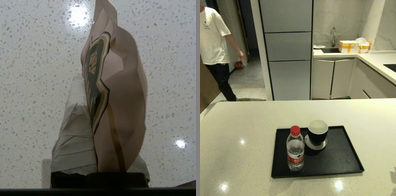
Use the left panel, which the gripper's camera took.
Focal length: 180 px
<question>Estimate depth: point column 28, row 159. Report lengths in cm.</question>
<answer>approximately 20.1 centimeters</answer>
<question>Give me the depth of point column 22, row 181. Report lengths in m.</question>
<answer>approximately 0.204 meters</answer>
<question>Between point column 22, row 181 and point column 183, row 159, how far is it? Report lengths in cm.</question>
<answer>approximately 19.5 centimeters</answer>
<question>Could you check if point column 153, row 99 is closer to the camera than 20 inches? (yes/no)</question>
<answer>yes</answer>
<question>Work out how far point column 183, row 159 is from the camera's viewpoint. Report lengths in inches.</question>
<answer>approximately 8.7 inches</answer>
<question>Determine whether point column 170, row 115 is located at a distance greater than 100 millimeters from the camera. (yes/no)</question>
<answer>yes</answer>
